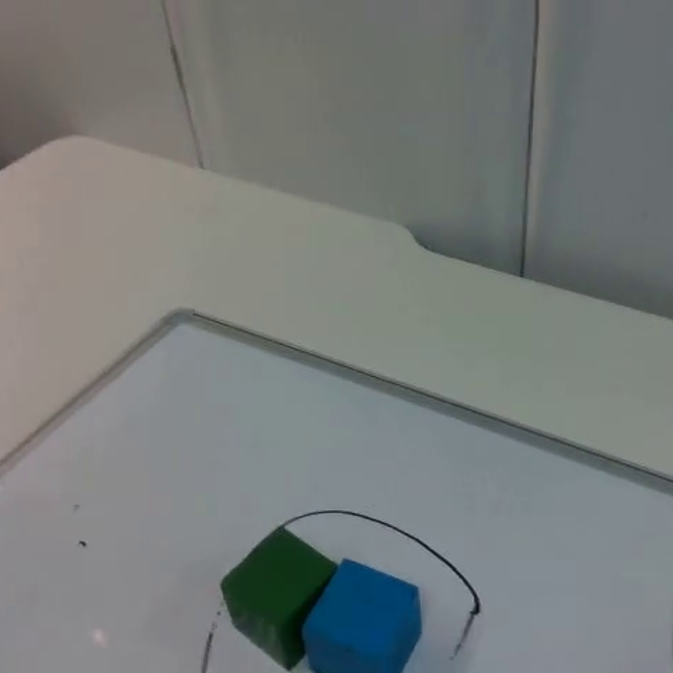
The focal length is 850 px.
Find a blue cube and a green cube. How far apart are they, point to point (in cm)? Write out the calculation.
Blue cube: pixel (365, 624), depth ≈ 47.1 cm
Green cube: pixel (271, 592), depth ≈ 48.9 cm
Offset across the image ≈ 5.6 cm
Depth offset = 48.9 - 47.1 = 1.8 cm
Straight-line distance = √(offset across the image² + depth offset²) = √(5.6² + 1.8²) = 5.9 cm
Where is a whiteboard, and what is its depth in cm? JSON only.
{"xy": [108, 536], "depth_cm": 57.9}
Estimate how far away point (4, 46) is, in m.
0.950
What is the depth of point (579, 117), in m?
0.691
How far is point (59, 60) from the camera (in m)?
0.926
